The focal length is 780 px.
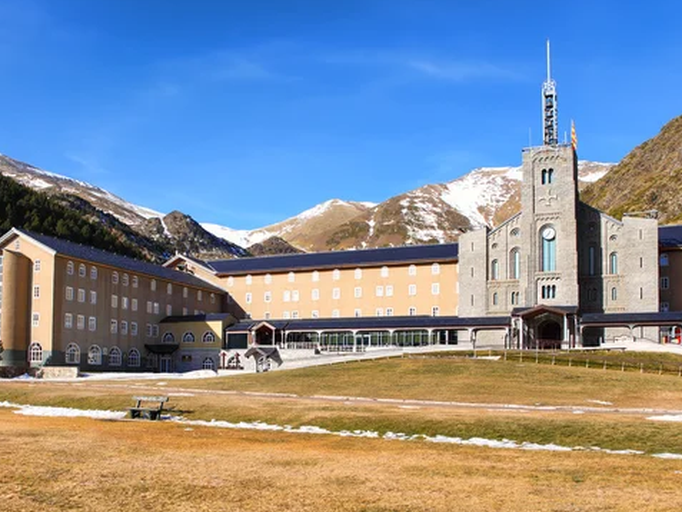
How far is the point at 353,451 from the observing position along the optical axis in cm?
2938

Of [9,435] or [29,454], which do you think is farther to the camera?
[9,435]

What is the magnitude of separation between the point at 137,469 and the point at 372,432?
1447cm

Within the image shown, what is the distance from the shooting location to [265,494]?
783 inches

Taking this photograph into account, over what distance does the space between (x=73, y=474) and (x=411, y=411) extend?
2233 centimetres

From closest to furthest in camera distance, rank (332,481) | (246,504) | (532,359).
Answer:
(246,504) < (332,481) < (532,359)

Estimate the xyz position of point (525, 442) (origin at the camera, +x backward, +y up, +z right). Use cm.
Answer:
(-3199, -760, 751)

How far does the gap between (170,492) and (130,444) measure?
11084 millimetres

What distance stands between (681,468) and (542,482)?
6.03 m

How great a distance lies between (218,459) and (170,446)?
430cm

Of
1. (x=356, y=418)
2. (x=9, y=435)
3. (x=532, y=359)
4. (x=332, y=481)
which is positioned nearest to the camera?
(x=332, y=481)

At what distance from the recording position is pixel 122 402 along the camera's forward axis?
1938 inches

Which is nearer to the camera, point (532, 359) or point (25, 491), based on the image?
point (25, 491)

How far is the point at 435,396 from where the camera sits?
2039 inches

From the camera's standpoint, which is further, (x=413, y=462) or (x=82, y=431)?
(x=82, y=431)

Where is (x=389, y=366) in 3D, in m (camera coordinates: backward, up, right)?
(-71.76, -10.15, 4.45)

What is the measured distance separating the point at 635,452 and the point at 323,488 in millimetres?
14315

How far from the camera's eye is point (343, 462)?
85.1 feet

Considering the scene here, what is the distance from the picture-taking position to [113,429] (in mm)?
35821

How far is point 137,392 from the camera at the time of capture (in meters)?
56.6

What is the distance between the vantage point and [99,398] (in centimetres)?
5097

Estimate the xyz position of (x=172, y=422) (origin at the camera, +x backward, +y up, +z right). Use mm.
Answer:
(-40712, -8656, -8759)

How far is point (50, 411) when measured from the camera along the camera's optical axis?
4712 centimetres
